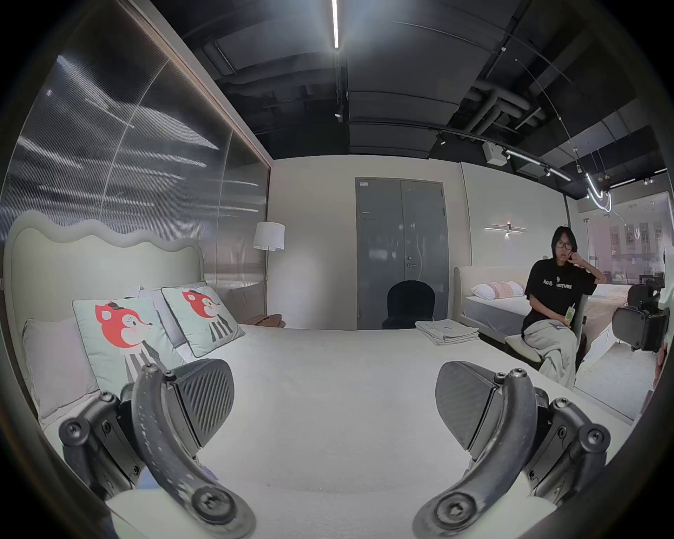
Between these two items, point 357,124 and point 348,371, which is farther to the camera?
point 357,124

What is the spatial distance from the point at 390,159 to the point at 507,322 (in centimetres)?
287.3

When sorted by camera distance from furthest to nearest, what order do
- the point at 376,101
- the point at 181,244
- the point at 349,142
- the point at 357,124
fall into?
the point at 349,142, the point at 357,124, the point at 376,101, the point at 181,244

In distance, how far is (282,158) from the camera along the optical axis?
3016mm

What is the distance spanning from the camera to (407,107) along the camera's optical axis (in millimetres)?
1751

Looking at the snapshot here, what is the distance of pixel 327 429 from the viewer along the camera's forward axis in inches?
16.07

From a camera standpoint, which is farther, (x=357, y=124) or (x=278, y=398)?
(x=357, y=124)

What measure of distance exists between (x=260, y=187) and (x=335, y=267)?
166.3 centimetres

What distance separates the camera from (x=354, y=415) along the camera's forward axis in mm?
465

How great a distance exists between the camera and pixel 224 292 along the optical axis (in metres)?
1.84

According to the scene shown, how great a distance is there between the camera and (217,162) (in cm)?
162.1

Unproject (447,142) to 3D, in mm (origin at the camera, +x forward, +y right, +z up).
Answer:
(2851, 2027, 2342)

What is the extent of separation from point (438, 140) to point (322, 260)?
2355 mm

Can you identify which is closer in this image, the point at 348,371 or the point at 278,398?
the point at 278,398

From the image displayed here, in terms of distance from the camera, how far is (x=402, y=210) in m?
2.88

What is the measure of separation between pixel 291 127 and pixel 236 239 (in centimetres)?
238.6

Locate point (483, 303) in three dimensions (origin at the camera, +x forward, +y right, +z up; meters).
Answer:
(2.076, 1.855, -0.430)

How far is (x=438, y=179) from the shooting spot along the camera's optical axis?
2841mm

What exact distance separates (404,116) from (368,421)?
286.6 cm

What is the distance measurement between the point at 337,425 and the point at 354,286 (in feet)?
8.19

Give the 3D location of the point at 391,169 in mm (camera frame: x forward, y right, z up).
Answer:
(2892, 866, 1609)

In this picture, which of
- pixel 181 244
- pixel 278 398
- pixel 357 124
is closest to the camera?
pixel 278 398

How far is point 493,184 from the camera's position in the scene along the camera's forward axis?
273.5 cm
